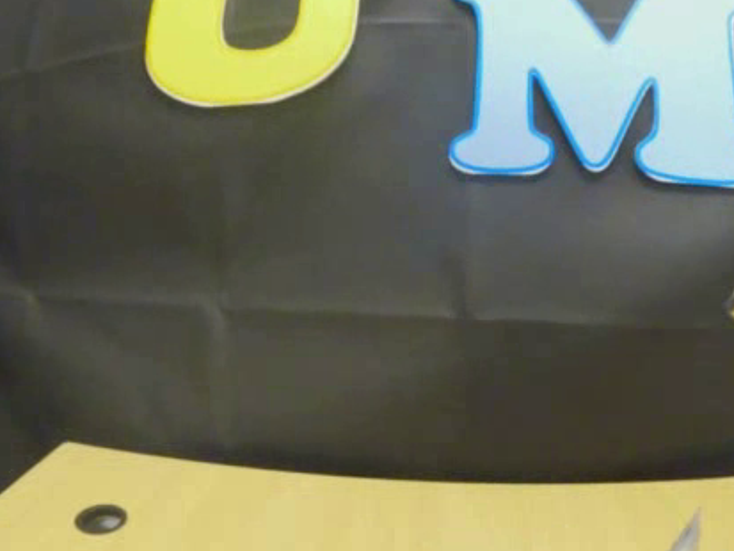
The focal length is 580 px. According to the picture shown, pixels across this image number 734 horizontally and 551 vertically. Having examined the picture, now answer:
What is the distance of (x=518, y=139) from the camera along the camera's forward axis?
635 millimetres

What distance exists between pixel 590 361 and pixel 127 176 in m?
0.660

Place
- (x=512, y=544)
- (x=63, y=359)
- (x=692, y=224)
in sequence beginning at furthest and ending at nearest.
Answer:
(x=63, y=359)
(x=692, y=224)
(x=512, y=544)

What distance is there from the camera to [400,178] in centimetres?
66.0

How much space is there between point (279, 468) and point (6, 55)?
2.751 ft

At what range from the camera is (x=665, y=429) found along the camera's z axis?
0.663m

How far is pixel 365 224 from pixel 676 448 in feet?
1.776

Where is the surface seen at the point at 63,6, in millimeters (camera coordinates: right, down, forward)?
(-460, -470, 677)

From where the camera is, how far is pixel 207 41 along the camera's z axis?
2.184 feet

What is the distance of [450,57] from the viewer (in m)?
0.630

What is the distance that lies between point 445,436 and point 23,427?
704mm

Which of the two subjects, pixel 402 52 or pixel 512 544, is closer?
pixel 512 544

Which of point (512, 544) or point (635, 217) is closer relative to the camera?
point (512, 544)

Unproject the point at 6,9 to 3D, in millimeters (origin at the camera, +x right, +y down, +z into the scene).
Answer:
(-589, -506, 690)

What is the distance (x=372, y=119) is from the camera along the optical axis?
653 mm

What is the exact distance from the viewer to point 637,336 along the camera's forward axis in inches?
25.51

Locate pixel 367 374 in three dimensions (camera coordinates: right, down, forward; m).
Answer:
(-0.001, 0.140, 0.706)

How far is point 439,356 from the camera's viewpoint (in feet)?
2.260

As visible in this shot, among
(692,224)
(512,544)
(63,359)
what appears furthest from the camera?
(63,359)

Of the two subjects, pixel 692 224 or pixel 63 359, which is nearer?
pixel 692 224

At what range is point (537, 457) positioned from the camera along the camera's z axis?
27.33 inches

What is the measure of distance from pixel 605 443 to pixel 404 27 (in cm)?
65.7

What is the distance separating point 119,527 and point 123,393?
0.924ft
